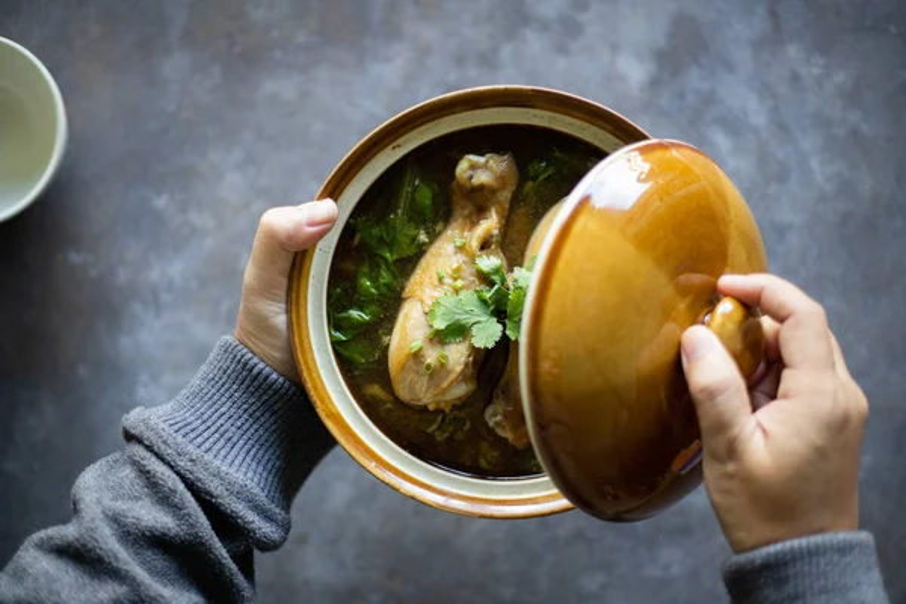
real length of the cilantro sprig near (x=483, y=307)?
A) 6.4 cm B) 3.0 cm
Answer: A
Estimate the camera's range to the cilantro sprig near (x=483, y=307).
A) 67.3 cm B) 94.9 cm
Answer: A
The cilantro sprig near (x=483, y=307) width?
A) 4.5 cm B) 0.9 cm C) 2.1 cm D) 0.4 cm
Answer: A
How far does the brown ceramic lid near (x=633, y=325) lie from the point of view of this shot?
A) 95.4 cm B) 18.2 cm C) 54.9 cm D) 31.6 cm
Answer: C
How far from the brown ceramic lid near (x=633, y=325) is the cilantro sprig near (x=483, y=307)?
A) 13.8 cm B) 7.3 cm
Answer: A
